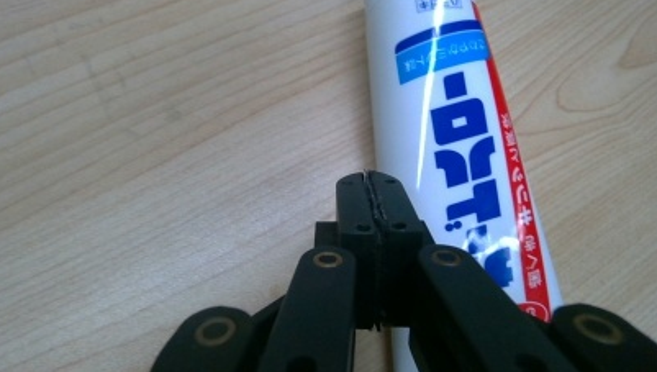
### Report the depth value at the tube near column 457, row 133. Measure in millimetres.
That's 119 mm.

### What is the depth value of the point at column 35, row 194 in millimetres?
Its depth is about 121 mm.

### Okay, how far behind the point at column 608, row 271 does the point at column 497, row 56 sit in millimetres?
Around 25 mm deeper.

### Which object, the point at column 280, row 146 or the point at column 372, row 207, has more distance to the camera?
the point at column 280, row 146

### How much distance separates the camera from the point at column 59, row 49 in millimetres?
137 mm.

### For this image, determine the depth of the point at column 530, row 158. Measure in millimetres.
Its depth is about 144 mm.

